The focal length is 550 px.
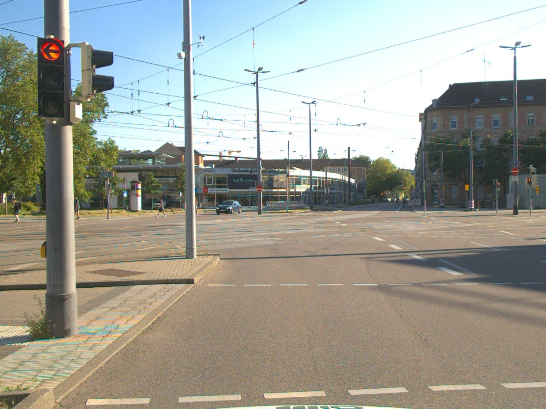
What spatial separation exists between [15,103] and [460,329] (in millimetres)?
63822

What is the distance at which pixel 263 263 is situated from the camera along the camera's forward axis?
45.1ft

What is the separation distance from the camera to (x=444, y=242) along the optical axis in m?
20.2

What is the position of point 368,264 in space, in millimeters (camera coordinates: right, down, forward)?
(2400, 1451, 13752)

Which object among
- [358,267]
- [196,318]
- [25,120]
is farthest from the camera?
[25,120]

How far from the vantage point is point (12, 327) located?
22.4 ft

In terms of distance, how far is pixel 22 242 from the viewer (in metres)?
21.4

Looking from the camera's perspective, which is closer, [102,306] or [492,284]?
[102,306]

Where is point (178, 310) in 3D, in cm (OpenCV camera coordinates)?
(-133, 143, 786)

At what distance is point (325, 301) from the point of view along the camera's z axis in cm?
864

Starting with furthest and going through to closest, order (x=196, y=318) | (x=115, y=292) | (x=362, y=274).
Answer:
(x=362, y=274), (x=115, y=292), (x=196, y=318)

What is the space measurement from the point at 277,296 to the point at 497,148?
7700cm

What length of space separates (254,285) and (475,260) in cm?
739

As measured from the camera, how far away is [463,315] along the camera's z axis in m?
7.56

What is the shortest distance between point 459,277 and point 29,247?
1441 cm

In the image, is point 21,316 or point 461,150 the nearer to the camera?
point 21,316

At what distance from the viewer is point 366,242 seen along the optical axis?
19.9 metres

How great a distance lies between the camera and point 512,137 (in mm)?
78557

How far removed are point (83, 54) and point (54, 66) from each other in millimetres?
487

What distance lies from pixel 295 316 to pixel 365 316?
3.14ft

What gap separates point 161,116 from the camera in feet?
85.3

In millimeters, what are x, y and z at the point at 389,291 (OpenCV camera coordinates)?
(2068, 1486, 9755)

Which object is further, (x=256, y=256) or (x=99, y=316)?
(x=256, y=256)
